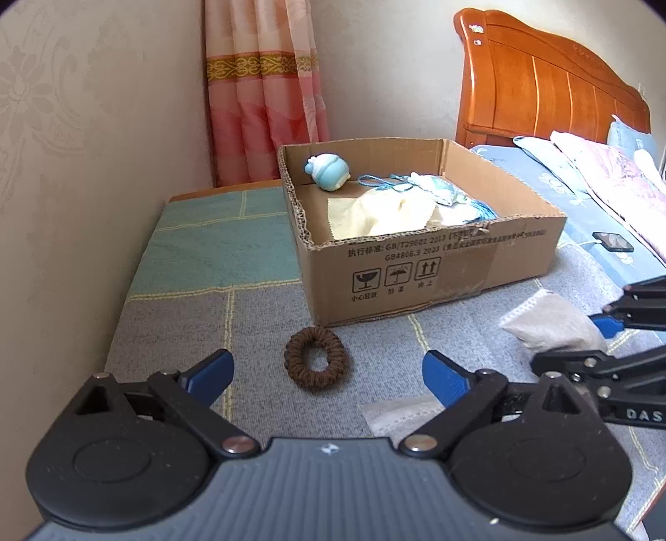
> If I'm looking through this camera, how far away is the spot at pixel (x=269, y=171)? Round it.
It's about 0.79 m away.
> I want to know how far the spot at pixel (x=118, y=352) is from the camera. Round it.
Roughly 0.21 m.
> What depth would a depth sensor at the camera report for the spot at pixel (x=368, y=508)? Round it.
The depth is 0.04 m.
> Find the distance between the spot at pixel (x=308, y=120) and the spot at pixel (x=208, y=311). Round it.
About 0.69 m, straight-line.
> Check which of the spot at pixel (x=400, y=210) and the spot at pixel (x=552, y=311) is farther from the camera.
The spot at pixel (x=400, y=210) is deeper.
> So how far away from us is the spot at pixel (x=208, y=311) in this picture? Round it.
The camera is 0.25 m from the spot at pixel (x=208, y=311).
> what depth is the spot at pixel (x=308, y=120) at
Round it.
I'd say 0.77 m.
